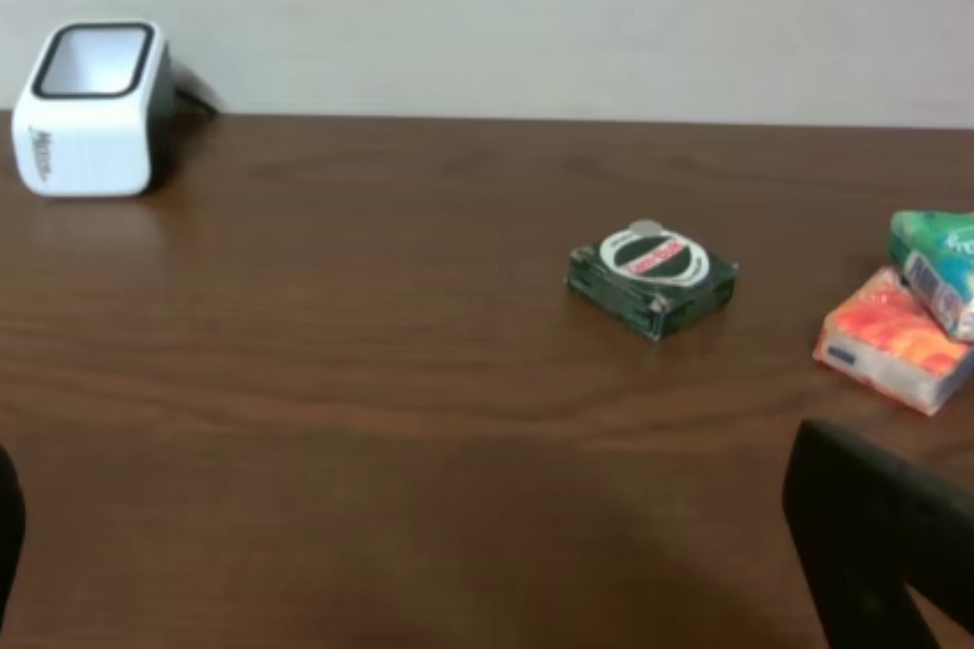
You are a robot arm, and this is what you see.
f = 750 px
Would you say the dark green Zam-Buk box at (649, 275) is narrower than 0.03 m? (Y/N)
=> N
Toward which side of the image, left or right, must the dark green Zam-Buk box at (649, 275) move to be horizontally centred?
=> left
